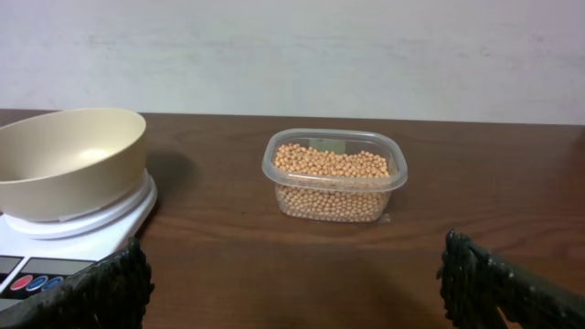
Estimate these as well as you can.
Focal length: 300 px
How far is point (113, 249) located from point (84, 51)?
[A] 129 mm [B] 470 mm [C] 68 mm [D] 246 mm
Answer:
[B]
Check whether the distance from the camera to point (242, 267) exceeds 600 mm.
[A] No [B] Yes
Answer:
[A]
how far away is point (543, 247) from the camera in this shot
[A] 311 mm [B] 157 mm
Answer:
[A]
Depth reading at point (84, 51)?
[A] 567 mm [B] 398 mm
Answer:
[A]
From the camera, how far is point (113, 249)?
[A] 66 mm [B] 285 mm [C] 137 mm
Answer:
[B]
